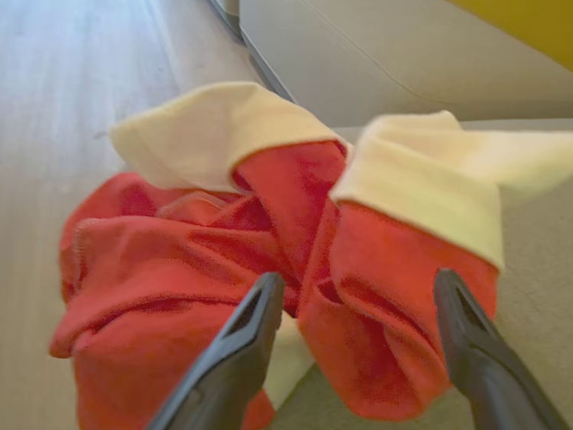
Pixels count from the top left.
Checking: how far is the clothing near <170, 275> from my camera right now?

18.6 centimetres.

Between pixel <168, 364> and pixel <188, 55>, what's closest to the camera?

Pixel <168, 364>.

how far between pixel <144, 258> and pixel <414, 66>

64.2 centimetres.

Work out how far the clothing near <170, 275> is from pixel <188, 55>.

150.9 centimetres.

Can you tell how far pixel <135, 7> is from the camera?

190.8 centimetres.

